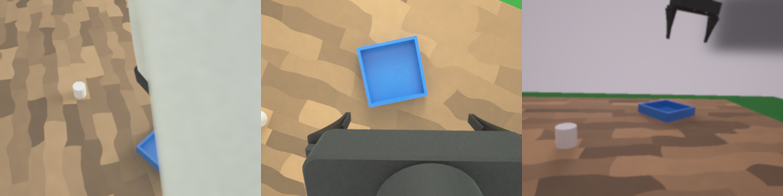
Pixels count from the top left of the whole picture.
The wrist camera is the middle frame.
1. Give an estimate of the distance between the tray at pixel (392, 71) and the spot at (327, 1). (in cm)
16.9 centimetres
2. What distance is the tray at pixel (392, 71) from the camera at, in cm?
34.4 centimetres
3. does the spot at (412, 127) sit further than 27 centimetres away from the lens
yep
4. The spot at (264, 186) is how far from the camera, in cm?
36.6 centimetres
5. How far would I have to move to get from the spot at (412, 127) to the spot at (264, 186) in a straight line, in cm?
31.3 centimetres
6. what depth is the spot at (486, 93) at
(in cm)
35.3 centimetres
